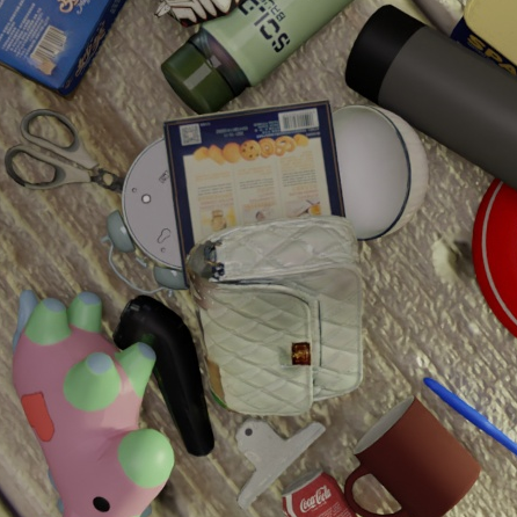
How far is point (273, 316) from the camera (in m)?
0.832
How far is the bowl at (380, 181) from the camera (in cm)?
93.2
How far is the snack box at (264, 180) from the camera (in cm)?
90.4
